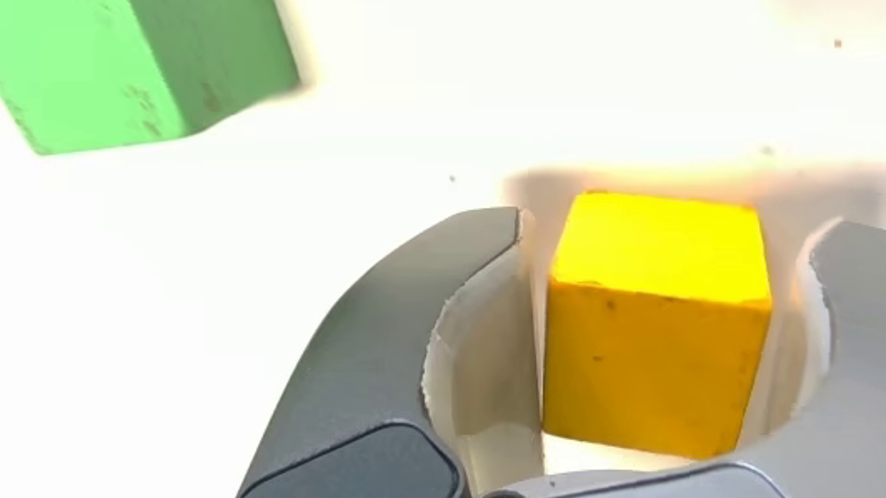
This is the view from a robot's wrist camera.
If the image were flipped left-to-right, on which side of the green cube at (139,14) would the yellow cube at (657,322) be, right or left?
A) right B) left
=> B
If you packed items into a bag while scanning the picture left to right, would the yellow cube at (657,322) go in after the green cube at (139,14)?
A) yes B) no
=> A
